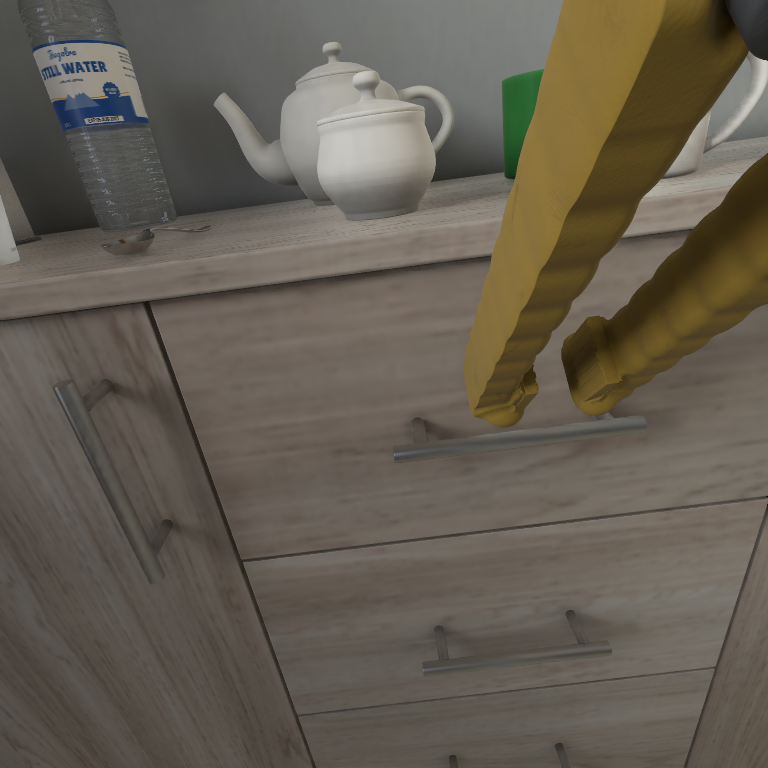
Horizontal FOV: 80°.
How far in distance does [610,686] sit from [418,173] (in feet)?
1.83

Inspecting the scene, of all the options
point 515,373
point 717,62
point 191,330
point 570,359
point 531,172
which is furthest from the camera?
point 191,330

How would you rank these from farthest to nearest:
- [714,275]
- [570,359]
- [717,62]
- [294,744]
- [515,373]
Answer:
[294,744] → [570,359] → [515,373] → [714,275] → [717,62]

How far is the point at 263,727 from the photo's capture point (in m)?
0.51

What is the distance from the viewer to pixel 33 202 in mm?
649

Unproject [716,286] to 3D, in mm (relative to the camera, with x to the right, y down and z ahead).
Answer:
(98, -29, 135)

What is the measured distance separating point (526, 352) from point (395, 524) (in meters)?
0.27

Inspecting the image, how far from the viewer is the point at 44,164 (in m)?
0.63

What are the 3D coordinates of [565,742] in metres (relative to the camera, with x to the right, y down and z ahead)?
(0.217, 0.428, 0.549)

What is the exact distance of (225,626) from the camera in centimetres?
43.5

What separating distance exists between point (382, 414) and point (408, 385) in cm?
3.0

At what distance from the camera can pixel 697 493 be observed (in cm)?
38.6

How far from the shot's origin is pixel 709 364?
33.3 centimetres

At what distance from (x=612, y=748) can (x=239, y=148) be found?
905mm

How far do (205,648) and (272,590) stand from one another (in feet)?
0.35

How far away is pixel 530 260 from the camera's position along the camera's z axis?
110 millimetres

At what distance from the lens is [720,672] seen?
499 millimetres

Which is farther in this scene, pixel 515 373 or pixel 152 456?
pixel 152 456

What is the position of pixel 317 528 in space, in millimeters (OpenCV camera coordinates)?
(-56, 122, 386)

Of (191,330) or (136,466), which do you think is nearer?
(191,330)

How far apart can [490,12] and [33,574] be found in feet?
2.58

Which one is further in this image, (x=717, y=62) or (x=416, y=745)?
(x=416, y=745)

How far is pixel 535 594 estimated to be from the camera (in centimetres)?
43.3
